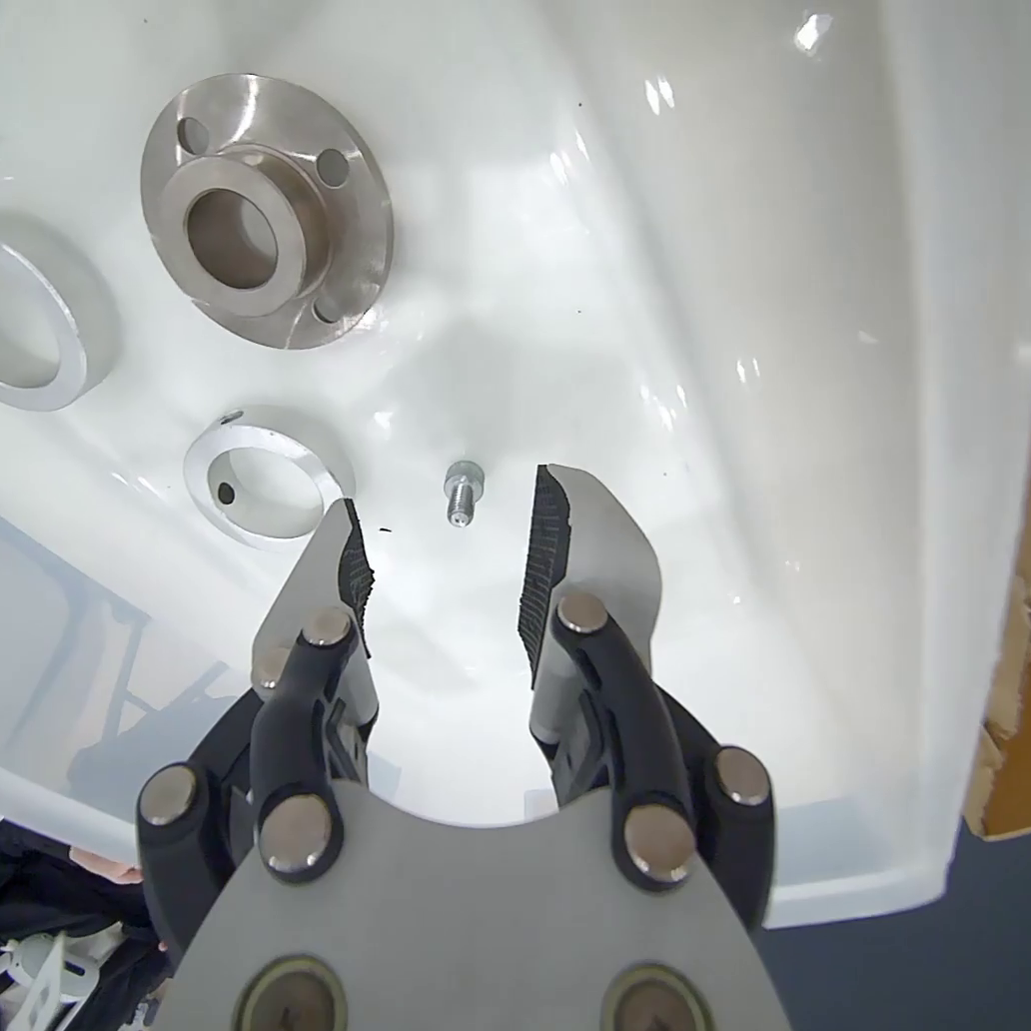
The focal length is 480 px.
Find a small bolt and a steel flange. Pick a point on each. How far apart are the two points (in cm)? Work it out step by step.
Small bolt: at (463, 493), depth: about 14.8 cm
Steel flange: at (267, 234), depth: about 9.7 cm
Gap in the image plane: about 6.3 cm
Depth gap = 14.8 - 9.7 = 5.1 cm
Total distance = sqrt(gap in the image plane^2 + depth gap^2) = sqrt(6.3^2 + 5.1^2) = 8.1 cm
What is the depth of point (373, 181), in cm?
9.8
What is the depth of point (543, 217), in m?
0.108
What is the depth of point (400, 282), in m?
0.119
